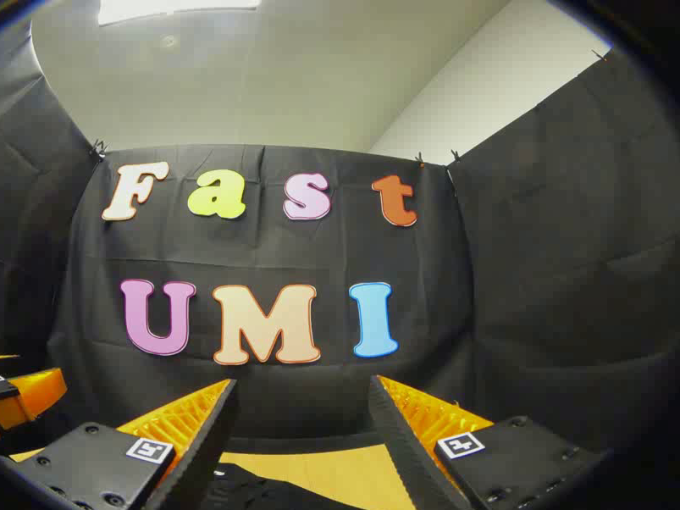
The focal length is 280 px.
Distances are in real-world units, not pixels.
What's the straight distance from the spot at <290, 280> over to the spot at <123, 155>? approximately 40.7 in
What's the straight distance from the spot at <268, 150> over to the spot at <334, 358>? approximately 39.7 in
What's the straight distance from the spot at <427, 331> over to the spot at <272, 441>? approximately 27.9 in
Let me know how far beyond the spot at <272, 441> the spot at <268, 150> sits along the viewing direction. approximately 17.4 in
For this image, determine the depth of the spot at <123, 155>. approximately 36.5 in
